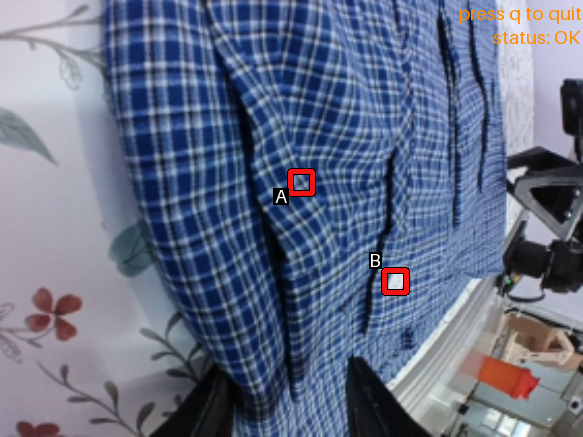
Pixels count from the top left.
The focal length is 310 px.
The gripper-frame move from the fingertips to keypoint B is 4.6 centimeters right, 0.7 centimeters up and 3.9 centimeters forward.
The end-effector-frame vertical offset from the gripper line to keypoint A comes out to 5.8 centimeters up.
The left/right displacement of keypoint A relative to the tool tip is 0.3 centimeters right.
